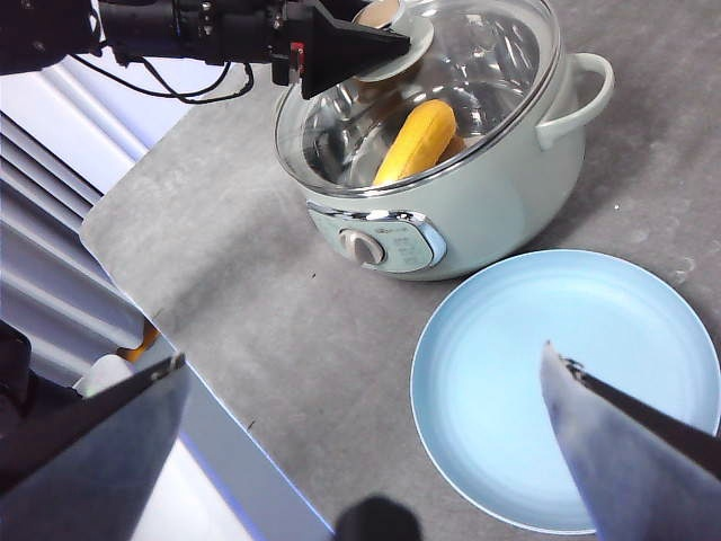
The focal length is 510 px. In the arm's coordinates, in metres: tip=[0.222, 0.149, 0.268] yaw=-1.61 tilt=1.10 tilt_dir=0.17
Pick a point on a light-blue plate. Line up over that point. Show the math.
Light-blue plate: at (604, 310)
Spot straight below the gripper: below the image
Error right in the image ~ 0.092 m
Error up in the image ~ 0.150 m
Image right, in the arm's axes = (cos(yaw), sin(yaw)) = (cos(-1.61), sin(-1.61)) = (-0.039, -0.999)
Image up, in the arm's axes = (-sin(yaw), cos(yaw)) = (0.999, -0.039)
Move = error right * image right + error up * image up = 0.092 * (-0.039, -0.999) + 0.150 * (0.999, -0.039) = (0.146, -0.098) m
Goal = tip + move = (0.222, 0.149) + (0.146, -0.098) = (0.368, 0.051) m
Length of the move = sqrt(0.146**2 + (-0.098)**2) = 0.176 m
Lined up before the move (within 0.02 m)? 0.176 >= 0.02, so no
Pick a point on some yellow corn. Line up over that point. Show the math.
Yellow corn: at (426, 132)
Spot straight below the gripper: below the image
Error right in the image ~ -0.008 m
Error up in the image ~ 0.312 m
Image right, in the arm's axes = (cos(yaw), sin(yaw)) = (cos(-1.61), sin(-1.61)) = (-0.039, -0.999)
Image up, in the arm's axes = (-sin(yaw), cos(yaw)) = (0.999, -0.039)
Move = error right * image right + error up * image up = -0.008 * (-0.039, -0.999) + 0.312 * (0.999, -0.039) = (0.312, -0.004) m
Goal = tip + move = (0.222, 0.149) + (0.312, -0.004) = (0.534, 0.145) m
Length of the move = sqrt(0.312**2 + (-0.004)**2) = 0.312 m
Lined up before the move (within 0.02 m)? 0.312 >= 0.02, so no
